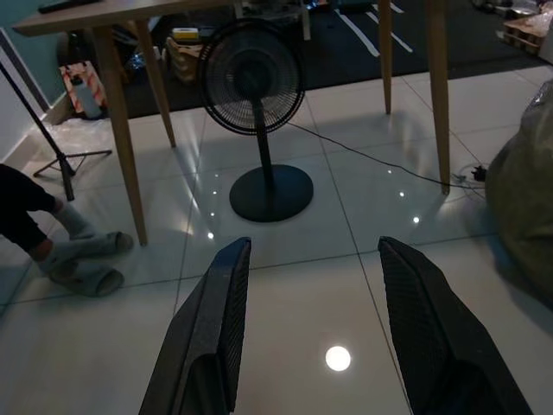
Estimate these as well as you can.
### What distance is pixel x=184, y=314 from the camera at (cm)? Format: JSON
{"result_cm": 7.6}

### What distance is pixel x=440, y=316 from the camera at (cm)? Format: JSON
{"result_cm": 7.3}

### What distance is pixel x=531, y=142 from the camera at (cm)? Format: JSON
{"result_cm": 81.8}

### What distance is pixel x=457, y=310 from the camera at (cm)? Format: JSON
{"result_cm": 7.6}

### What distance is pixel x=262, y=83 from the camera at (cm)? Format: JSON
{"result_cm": 99.6}

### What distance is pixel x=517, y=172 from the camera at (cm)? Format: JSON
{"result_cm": 84.3}

